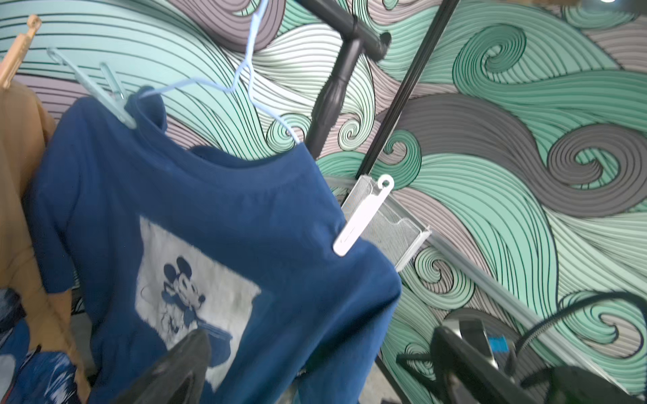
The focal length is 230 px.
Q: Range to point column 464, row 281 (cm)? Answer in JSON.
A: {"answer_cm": 60.8}
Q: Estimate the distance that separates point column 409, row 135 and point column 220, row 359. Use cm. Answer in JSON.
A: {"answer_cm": 70.8}
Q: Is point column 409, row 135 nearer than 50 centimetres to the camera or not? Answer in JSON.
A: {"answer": false}
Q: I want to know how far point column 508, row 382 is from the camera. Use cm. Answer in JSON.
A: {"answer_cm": 6.5}
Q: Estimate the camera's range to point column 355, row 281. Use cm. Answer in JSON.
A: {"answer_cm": 21.0}
